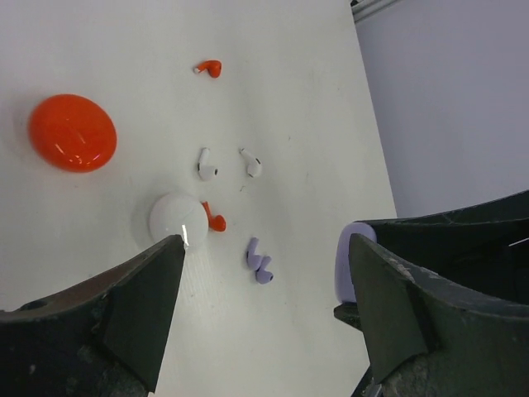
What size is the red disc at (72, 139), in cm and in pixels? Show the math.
Actual span ≈ 4.8 cm
Opposite edges: (72, 94), (72, 171)
Span in pixels = 171 - 94 = 77 px
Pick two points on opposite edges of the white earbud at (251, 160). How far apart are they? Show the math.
Actual span ≈ 2.8 cm
Opposite edges: (248, 151), (257, 176)
Span in pixels = √((257 - 248)² + (176 - 151)²) = 27 px
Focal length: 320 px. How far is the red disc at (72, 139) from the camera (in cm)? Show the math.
Depth = focal length × actual span / span in pixels = 320 × 4.8 / 77 = 19.9 cm
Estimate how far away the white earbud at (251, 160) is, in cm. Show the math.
Depth = focal length × actual span / span in pixels = 320 × 2.8 / 27 = 33.2 cm
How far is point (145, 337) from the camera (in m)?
0.101
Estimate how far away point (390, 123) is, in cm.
78.1
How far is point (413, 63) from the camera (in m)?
0.733
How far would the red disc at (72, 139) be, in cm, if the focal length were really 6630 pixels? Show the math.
Depth = focal length × actual span / span in pixels = 6630 × 4.8 / 77 = 413.3 cm
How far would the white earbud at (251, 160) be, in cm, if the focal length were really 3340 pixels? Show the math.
Depth = focal length × actual span / span in pixels = 3340 × 2.8 / 27 = 346.4 cm
